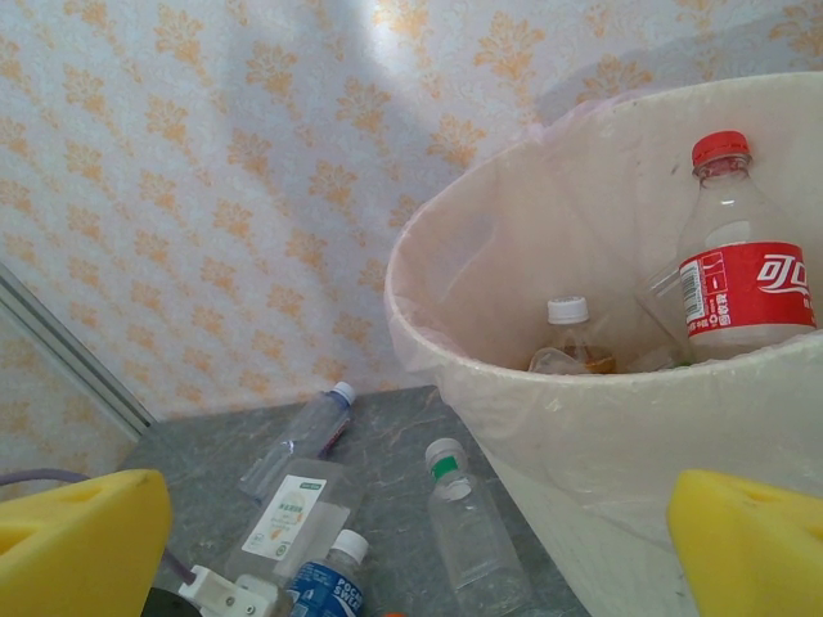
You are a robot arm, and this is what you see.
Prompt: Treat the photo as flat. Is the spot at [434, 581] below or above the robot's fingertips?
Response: below

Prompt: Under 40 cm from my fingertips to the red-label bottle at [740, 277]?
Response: yep

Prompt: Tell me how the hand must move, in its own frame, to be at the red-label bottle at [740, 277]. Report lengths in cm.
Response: right: 17.3 cm, down: 3.1 cm and forward: 17.8 cm

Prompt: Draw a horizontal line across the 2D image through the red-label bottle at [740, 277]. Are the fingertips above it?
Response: nope

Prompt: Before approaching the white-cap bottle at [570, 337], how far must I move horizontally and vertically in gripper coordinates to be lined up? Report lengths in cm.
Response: right: 12.0 cm and down: 12.4 cm

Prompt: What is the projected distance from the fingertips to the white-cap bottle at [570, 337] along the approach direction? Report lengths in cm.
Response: 27.6 cm

